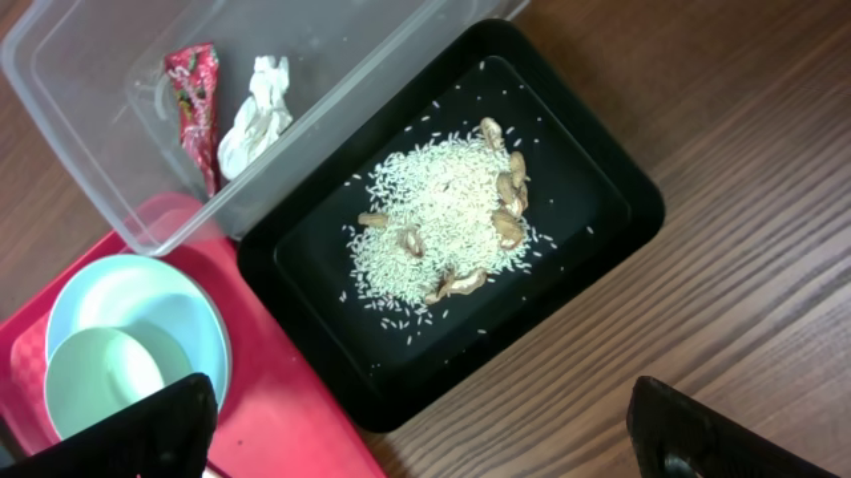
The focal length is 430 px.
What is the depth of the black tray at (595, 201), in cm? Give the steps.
True size ≈ 27.1 cm
Edges: (306, 355), (586, 110)
Size in pixels = sqrt((586 - 306)^2 + (355 - 110)^2) = 372 px
Distance = focal length * true size / size in pixels = 430 * 27.1 / 372 = 31.3 cm
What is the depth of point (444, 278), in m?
0.336
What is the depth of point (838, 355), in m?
0.296
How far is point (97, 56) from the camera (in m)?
0.324
